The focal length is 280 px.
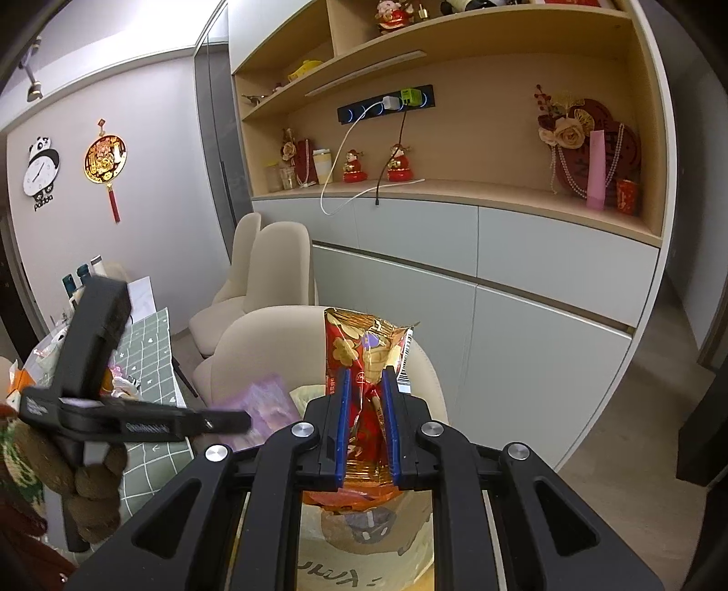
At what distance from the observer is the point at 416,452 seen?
0.07 meters

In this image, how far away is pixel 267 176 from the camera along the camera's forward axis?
134.3 centimetres

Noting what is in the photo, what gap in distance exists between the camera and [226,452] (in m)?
0.07

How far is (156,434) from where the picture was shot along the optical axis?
0.354ft

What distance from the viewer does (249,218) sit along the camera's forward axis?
1293 millimetres

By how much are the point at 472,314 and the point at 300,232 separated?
1.850 feet

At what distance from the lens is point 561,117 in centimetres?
46.5

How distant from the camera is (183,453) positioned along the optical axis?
0.974 feet

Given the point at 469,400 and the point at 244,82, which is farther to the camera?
the point at 244,82

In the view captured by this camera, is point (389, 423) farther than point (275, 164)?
No

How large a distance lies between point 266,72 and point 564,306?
5.566 ft

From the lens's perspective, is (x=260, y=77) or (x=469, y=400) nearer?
(x=469, y=400)

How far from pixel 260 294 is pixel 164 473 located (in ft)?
2.75

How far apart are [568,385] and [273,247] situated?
0.99 meters

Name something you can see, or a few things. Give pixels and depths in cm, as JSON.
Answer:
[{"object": "green checked worktop", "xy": [150, 346], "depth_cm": 53.9}]

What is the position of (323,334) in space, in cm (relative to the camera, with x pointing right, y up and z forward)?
(-5.4, -3.8, 35.9)

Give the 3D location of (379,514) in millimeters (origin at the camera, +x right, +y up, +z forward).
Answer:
(10, -158, 170)

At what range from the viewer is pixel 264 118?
1.20 m
